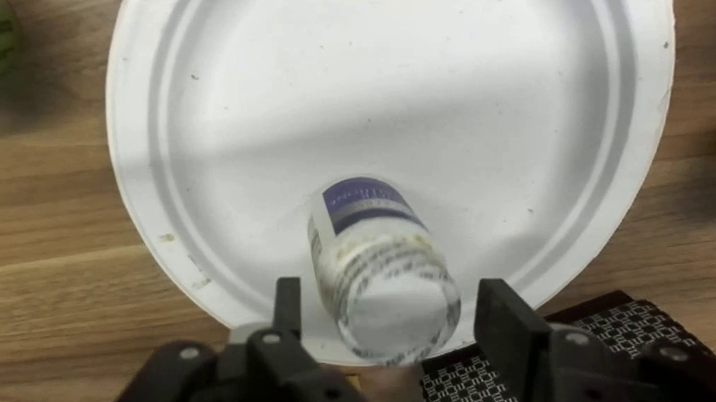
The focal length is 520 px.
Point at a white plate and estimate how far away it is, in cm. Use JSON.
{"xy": [393, 107], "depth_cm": 21.8}
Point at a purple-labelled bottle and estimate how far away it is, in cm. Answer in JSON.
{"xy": [368, 245], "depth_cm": 16.5}
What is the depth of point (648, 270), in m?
0.258
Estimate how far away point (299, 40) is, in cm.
20.6
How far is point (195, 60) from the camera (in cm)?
20.4
